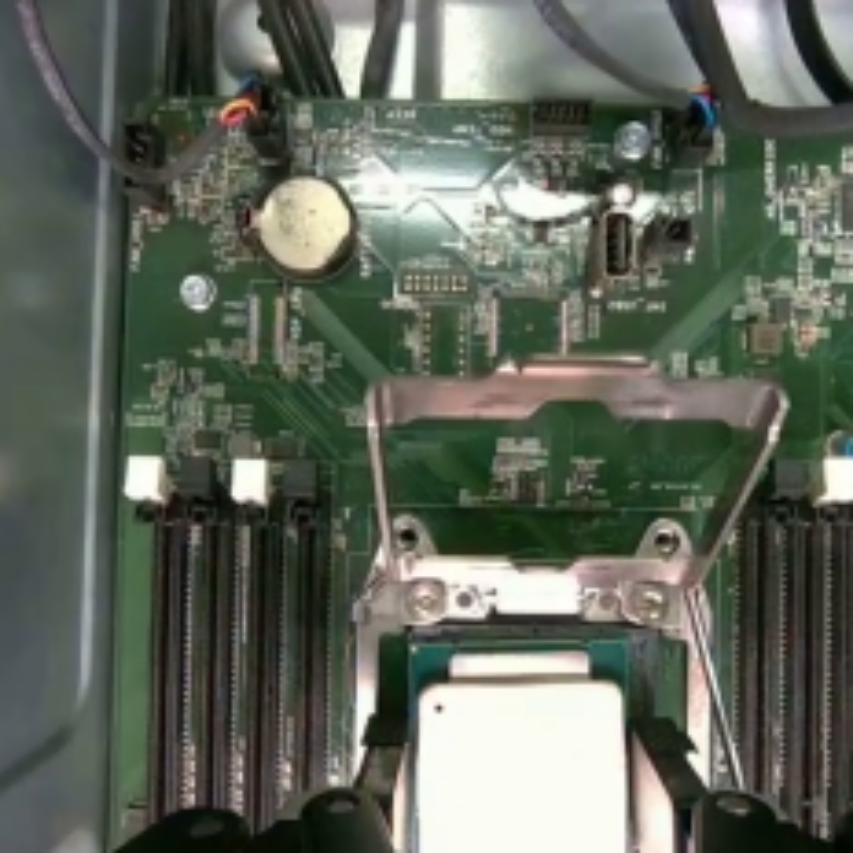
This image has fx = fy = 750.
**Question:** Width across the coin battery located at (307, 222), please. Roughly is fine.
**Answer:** 22 millimeters wide.

